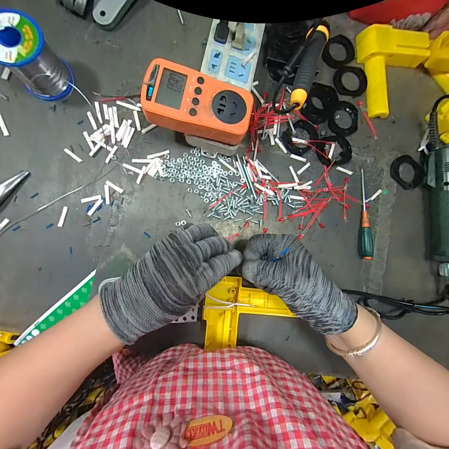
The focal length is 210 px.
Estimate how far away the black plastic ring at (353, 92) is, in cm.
35.6
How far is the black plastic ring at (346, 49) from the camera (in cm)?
35.4
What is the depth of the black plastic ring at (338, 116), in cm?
34.8
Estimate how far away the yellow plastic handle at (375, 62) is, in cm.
35.3
